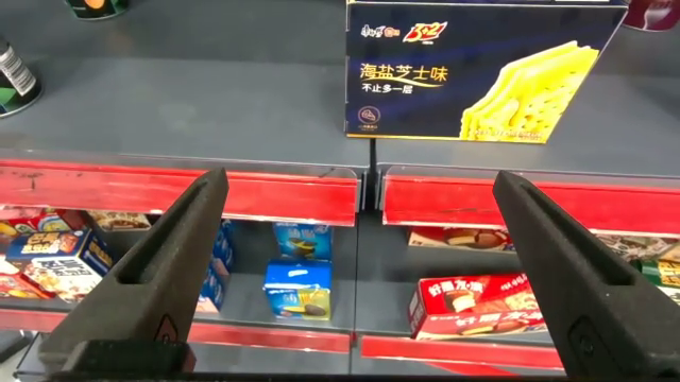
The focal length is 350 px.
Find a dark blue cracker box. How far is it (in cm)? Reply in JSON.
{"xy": [469, 68], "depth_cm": 21.5}
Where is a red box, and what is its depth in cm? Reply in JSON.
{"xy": [465, 306], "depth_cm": 47.5}
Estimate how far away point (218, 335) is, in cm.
56.1
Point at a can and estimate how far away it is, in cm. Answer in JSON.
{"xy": [19, 84], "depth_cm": 28.3}
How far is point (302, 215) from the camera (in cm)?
26.3
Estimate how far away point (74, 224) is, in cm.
57.9
